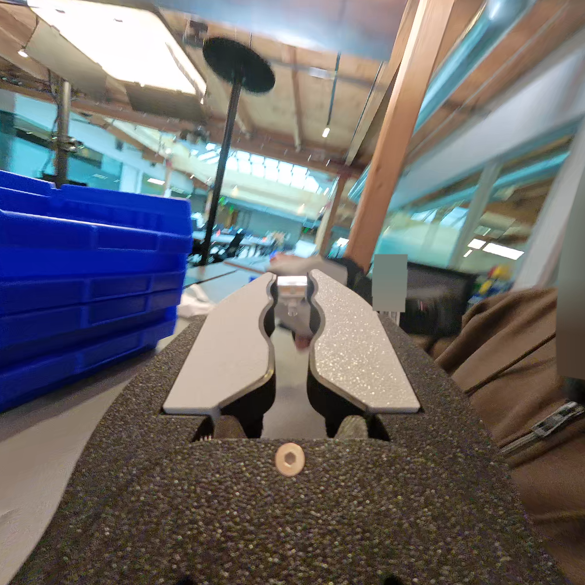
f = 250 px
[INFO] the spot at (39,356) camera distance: 8.8 in
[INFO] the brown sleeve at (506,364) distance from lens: 10.7 in
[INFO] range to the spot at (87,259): 9.0 in
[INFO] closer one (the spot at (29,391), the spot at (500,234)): the spot at (29,391)
